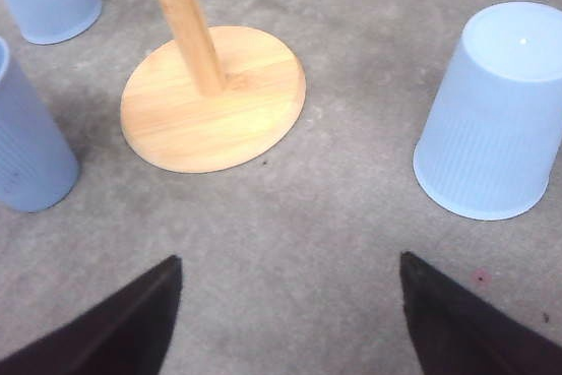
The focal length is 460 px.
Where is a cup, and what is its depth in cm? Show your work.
Pixel: (485, 154)
Endpoints: (464, 216), (535, 3)
Apparent size = √((535 − 464)² + (216 − 3)²) = 225 px
Real size ≈ 12.6 cm
Distance from the camera = focal length × real size / apparent size = 460 × 12.6 / 225 = 25.8 cm
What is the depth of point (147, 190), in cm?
33.2
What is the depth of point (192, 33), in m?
0.31
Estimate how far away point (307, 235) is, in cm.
29.6
